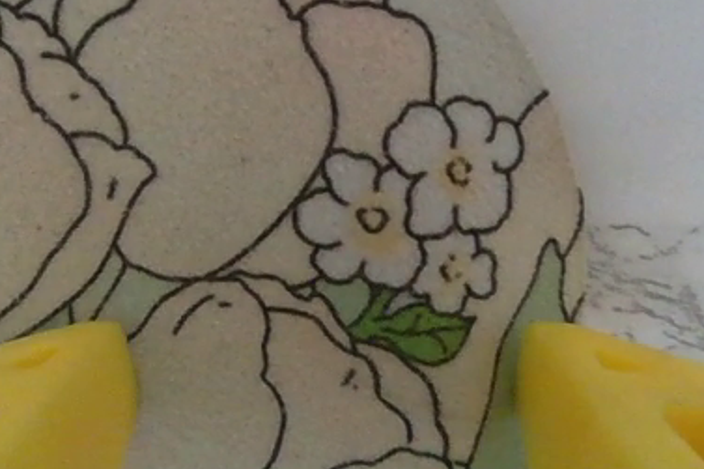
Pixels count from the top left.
1. How long is a straight line from the fingertips to the flowered coaster seen at (94, 40)? No need to be exact.
Approximately 5 centimeters.
